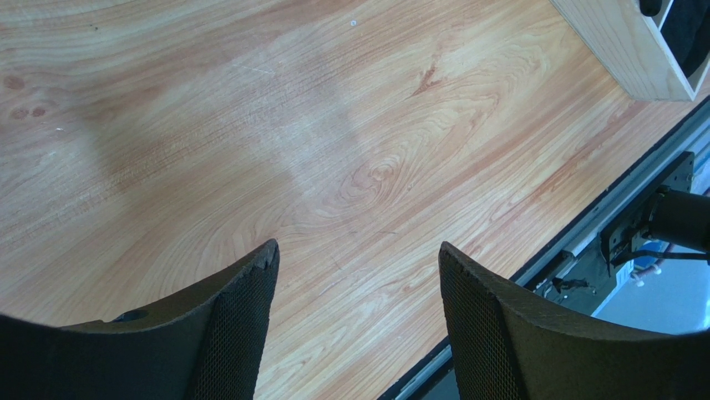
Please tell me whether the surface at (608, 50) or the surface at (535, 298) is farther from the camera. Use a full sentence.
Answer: Comparing the surface at (608, 50) with the surface at (535, 298), the object at greater depth is the surface at (608, 50).
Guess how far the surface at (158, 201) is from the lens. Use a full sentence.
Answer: The camera depth at the surface at (158, 201) is 16.5 centimetres.
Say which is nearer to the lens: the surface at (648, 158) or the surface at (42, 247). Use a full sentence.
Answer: Between the surface at (648, 158) and the surface at (42, 247), the one that comes first in depth is the surface at (42, 247).
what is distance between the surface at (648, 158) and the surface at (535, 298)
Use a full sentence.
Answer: The vector from the surface at (648, 158) to the surface at (535, 298) has a length of 44.8 centimetres.
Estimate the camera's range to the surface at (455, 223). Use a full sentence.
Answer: The surface at (455, 223) appears at a camera distance of 27.5 centimetres.
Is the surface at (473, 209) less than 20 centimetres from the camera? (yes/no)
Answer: No
